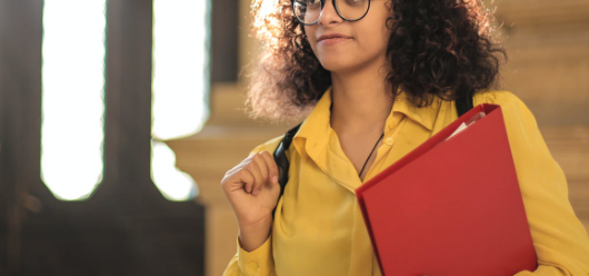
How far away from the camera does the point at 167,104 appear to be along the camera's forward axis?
729 centimetres

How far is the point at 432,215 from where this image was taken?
1.23m

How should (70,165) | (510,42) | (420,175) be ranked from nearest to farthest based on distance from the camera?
(420,175) < (510,42) < (70,165)

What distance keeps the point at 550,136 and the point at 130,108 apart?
5.08m

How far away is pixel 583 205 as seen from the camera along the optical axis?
2341 mm

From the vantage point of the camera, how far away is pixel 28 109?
252 inches

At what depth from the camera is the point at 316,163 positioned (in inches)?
62.5

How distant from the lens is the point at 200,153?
3284mm

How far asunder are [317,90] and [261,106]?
0.18 metres

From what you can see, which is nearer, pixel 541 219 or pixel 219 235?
pixel 541 219

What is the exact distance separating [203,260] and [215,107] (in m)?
3.89

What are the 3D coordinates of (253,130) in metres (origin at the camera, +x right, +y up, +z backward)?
(-0.16, 0.03, -3.29)

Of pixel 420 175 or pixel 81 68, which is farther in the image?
pixel 81 68

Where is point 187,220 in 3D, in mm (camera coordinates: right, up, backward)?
(-944, -730, -7243)

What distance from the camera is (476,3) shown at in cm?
175

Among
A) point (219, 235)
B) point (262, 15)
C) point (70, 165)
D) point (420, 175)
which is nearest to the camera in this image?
point (420, 175)

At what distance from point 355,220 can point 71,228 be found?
5549 millimetres

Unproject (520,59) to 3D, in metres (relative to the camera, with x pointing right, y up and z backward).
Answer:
(0.72, 0.25, -2.60)

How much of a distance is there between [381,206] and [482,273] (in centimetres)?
24

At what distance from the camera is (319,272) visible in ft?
5.00

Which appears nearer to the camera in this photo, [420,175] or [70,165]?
[420,175]

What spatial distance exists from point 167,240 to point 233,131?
159 inches

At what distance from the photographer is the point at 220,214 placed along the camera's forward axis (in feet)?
10.8
